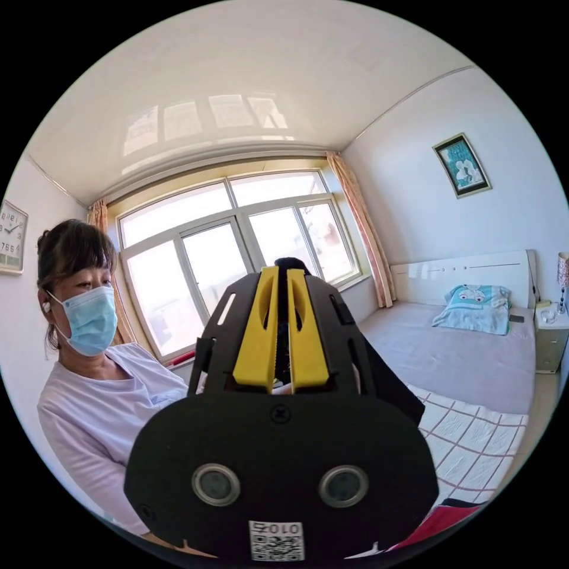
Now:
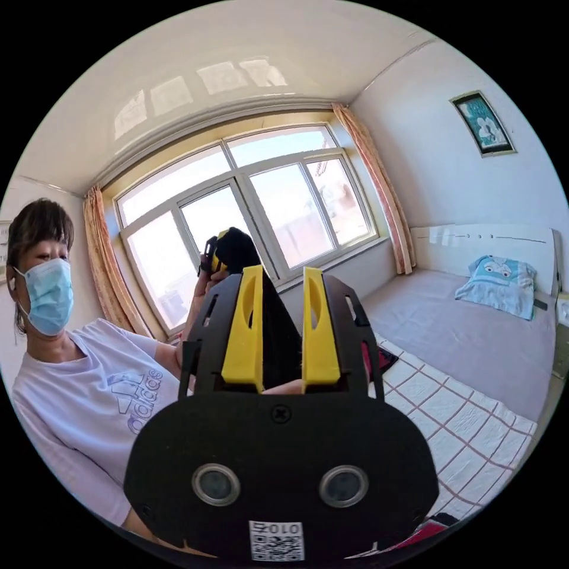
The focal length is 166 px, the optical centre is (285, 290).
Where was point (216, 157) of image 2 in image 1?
[219, 194]
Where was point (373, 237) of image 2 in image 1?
[357, 275]
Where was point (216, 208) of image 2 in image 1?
[216, 242]
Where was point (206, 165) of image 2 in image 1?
[210, 200]
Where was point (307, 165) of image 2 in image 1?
[300, 209]
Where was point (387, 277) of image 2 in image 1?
[370, 310]
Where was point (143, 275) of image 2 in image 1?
[139, 297]
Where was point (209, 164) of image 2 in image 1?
[212, 199]
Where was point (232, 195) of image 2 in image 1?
[232, 232]
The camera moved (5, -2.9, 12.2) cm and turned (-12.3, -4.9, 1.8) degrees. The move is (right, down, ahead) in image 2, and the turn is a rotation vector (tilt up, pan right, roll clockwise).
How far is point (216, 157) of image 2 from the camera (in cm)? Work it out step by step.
In image 1: (219, 194)
Lens distortion: too large to triangulate
Depth by eye: about 127.7 cm
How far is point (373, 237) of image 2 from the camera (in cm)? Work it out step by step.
In image 1: (357, 275)
Lens distortion: too large to triangulate
Depth by eye: about 177.9 cm
